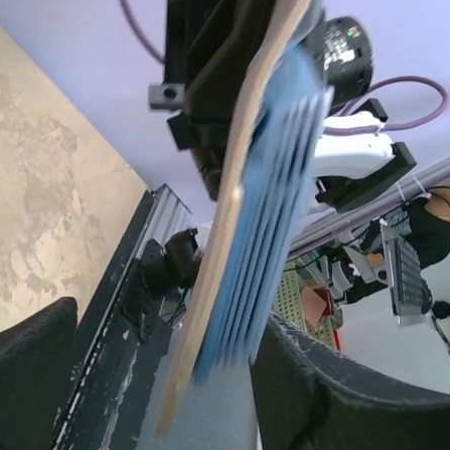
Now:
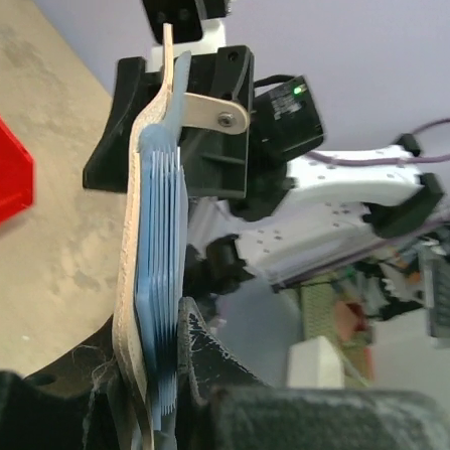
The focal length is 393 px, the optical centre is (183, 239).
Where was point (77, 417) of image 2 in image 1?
on the gripper
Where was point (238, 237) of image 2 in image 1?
[197, 231]
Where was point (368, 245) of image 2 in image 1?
[332, 227]
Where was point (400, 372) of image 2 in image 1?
[368, 352]
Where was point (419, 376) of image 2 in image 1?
[385, 353]
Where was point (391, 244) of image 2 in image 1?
[353, 225]
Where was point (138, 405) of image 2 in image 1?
on the gripper
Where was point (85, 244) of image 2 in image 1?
[38, 245]
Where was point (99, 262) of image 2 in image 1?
[54, 263]
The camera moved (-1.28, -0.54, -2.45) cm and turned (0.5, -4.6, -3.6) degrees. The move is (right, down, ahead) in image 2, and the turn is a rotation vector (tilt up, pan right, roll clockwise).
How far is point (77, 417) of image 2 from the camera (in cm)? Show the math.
Match in image 1: it moves with the camera, so can't triangulate
Depth ≈ 4.7 cm
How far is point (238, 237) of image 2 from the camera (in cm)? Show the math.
Match in image 1: (197, 231)
Lens distortion: small
Corrected for the turn = (197, 231) rotated by (-0.5, 4.6, 3.6) degrees = (229, 236)
Shift in x = 229 - 238 = -9 px, too small to triangulate
Depth ≈ 64.3 cm
